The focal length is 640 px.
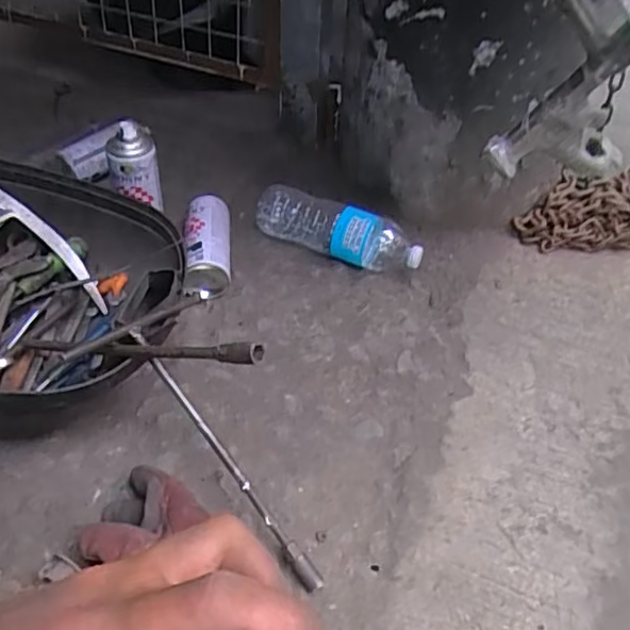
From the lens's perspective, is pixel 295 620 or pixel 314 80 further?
pixel 314 80

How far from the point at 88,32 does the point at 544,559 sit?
1.256 m

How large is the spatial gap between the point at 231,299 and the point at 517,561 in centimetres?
49.7

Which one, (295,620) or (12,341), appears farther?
(12,341)

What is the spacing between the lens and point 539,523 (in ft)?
2.199

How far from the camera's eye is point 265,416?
2.481 ft

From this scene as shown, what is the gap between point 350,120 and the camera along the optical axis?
1.050m

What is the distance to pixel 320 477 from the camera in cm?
70.8

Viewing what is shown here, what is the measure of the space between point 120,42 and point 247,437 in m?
0.935

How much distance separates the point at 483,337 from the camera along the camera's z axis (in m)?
0.856

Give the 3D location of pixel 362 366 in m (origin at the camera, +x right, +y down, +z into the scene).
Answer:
(0.061, 0.066, 0.825)

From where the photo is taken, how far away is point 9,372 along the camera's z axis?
28.81 inches

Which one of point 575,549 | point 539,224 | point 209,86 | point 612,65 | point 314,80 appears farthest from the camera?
point 209,86

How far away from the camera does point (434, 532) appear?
650 mm

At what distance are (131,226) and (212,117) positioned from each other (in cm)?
54.8

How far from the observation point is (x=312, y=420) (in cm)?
76.2

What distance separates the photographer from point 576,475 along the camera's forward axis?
71.3cm

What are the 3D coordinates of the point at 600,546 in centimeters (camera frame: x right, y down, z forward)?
(29.0, 23.5, 65.3)

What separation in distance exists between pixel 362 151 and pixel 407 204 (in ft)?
0.373

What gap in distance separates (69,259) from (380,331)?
423 millimetres

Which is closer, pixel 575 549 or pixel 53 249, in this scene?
pixel 575 549

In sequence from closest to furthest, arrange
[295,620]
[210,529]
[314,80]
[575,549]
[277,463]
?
[295,620] → [210,529] → [575,549] → [277,463] → [314,80]

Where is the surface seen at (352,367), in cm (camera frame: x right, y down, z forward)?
(4.9, 6.8, 82.4)
